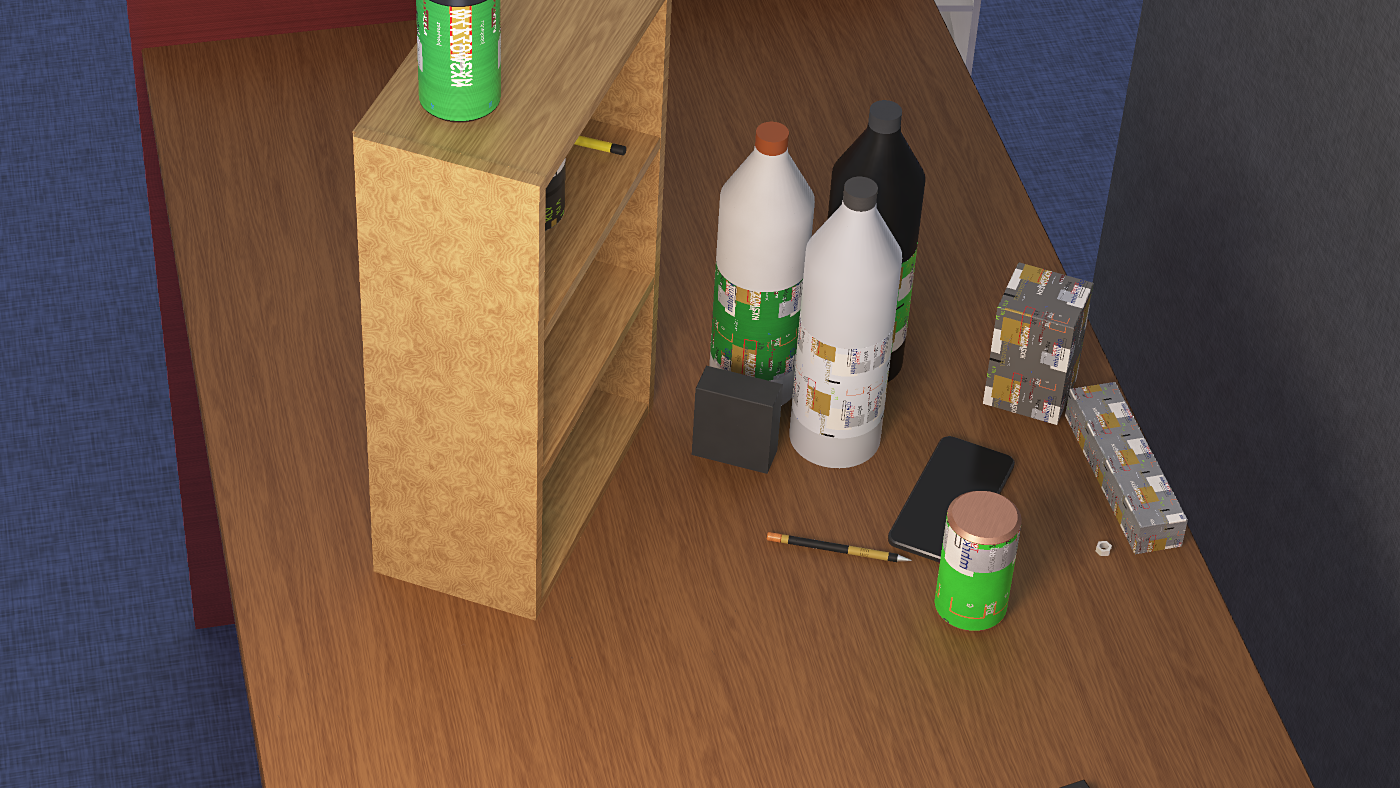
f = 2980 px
Looking at this photo, what's the depth of the phone at pixel column 938, row 489?
=> ~282 centimetres.
How far are the can at pixel column 977, row 560 and the box at pixel column 736, row 419 from each other?
=> ~29 centimetres.
I need the actual distance from the phone at pixel column 938, row 489 to the spot at pixel column 650, row 380, not the on-screen one.
=> ~29 centimetres.
Looking at this photo, what's the depth of the box at pixel column 736, row 419?
=> ~280 centimetres.
Estimate the distance that separates the spot at pixel column 599, row 241 and the spot at pixel column 612, row 150.
=> ~11 centimetres.
